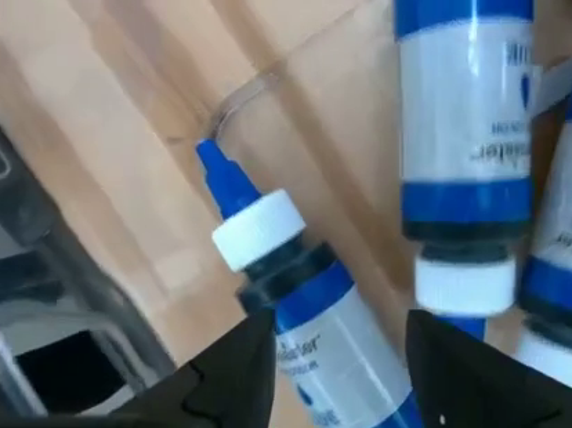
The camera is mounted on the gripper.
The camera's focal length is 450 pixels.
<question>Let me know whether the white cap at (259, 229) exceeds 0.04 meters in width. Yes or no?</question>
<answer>no</answer>
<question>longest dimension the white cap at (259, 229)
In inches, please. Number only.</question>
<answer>1.0</answer>
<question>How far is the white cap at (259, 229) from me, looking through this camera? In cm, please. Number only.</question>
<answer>12.8</answer>
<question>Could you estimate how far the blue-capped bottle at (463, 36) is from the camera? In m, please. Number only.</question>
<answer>0.102</answer>
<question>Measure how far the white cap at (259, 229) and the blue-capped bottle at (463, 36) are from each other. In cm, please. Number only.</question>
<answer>7.0</answer>
